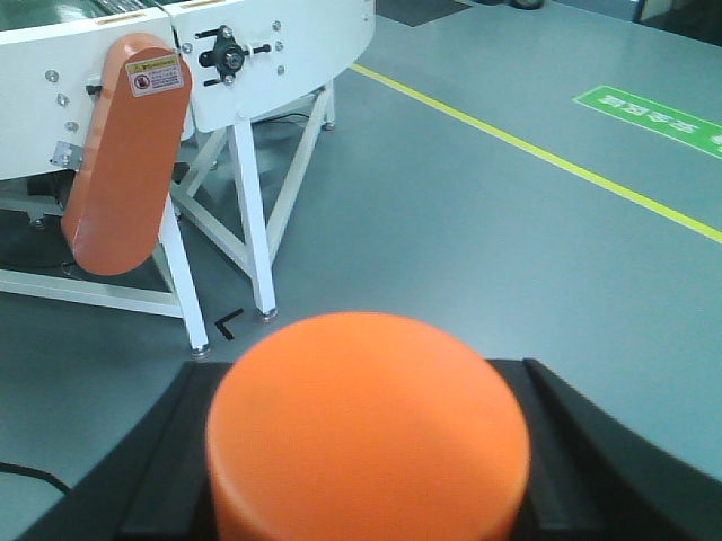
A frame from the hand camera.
Input: The orange capacitor located at 368,422: less than 0.5ft from camera? Answer yes or no.
Output: Yes
Input: Which one is farther, camera-wise: the surface at 185,25 or the surface at 701,397?
Output: The surface at 701,397
Input: Need depth of the surface at 112,377 from the camera.
Output: 4.5ft
Input: How far would I have to move to get from the orange capacitor located at 368,422 to the surface at 185,25 in a straight line?
Output: 3.4ft
Input: From where the camera stands, is the surface at 323,159 or the surface at 687,223 closer?
Output: The surface at 687,223
Input: Assess if the surface at 600,482 is at a larger distance from the camera than the surface at 674,337. Answer yes or no.
Output: No
